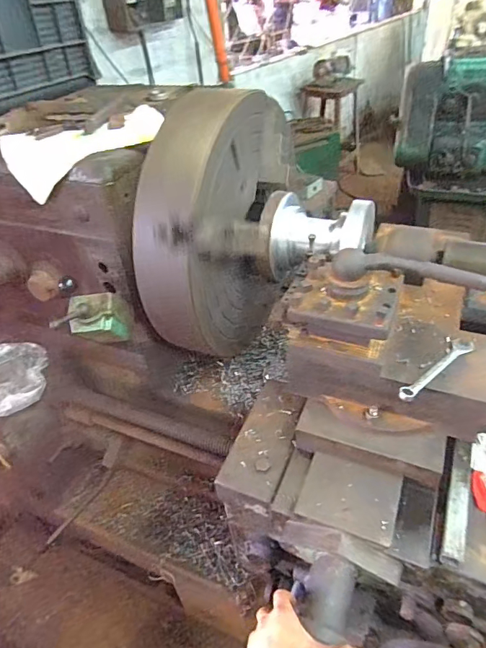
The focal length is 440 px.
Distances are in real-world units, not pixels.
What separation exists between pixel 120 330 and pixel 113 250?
0.15 meters

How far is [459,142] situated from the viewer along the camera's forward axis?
6.915 feet

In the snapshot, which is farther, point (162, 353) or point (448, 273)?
point (162, 353)

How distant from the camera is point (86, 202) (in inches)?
30.39

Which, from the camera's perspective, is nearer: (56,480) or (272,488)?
(272,488)

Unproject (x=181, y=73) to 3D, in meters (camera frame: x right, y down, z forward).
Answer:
(-0.344, -1.395, 2.437)

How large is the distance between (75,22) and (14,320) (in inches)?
29.02

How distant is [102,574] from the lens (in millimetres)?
1324

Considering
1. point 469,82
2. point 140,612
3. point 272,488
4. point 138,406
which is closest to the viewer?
point 272,488

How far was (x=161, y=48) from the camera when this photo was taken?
2309 mm

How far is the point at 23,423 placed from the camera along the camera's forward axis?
3.150 feet

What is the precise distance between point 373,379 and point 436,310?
1.030 ft

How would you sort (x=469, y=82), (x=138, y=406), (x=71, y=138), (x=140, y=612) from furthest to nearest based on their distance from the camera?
(x=469, y=82) > (x=140, y=612) > (x=138, y=406) > (x=71, y=138)

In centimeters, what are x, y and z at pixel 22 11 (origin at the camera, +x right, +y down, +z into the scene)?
(-46.9, -66.6, 93.0)

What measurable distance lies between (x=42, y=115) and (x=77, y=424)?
0.69 m

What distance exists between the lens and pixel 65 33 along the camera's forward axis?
1.05 meters

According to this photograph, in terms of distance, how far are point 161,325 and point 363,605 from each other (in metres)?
0.54

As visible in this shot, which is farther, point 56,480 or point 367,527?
point 56,480

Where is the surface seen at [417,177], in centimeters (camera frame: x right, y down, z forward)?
(91.9, -77.1, 230.4)

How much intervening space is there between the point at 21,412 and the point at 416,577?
32.43 inches

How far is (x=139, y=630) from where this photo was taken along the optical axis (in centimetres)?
122.7

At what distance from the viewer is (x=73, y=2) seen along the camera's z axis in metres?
1.03

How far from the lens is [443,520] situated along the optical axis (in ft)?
1.93
